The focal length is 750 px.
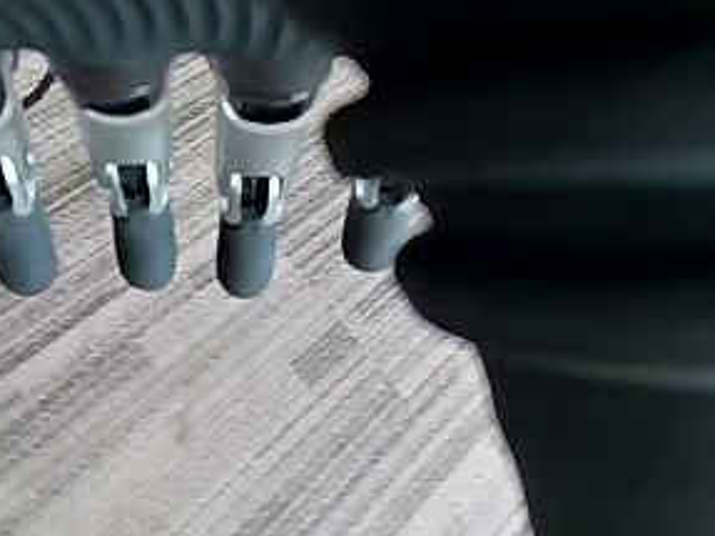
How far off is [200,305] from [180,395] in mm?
83

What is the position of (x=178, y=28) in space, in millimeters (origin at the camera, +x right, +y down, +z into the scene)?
(-20, -26, 83)

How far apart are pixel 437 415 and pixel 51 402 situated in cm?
35.6

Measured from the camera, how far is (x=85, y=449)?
0.53 m

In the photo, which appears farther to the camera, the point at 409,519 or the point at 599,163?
the point at 409,519

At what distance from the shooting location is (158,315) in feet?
1.98

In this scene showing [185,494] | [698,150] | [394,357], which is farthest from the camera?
[394,357]

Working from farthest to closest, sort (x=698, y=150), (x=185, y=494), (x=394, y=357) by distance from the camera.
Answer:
(x=394, y=357) → (x=185, y=494) → (x=698, y=150)

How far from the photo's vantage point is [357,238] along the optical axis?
18.7 centimetres

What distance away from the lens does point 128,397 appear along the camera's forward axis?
561 millimetres

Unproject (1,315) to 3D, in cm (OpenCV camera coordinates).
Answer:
(-26.9, 3.4, 53.3)

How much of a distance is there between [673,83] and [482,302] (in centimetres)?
2.2

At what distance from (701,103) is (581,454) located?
3.0 cm

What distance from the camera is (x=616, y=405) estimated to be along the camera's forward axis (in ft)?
0.21

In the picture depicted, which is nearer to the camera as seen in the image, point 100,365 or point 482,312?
point 482,312

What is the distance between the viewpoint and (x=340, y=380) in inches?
26.47

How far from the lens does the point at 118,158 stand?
151mm

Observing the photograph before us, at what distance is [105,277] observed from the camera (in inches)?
23.21

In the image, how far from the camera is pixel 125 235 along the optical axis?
0.574ft

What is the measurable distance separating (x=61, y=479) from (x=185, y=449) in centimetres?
10.1

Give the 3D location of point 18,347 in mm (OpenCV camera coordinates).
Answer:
(-255, 58, 530)
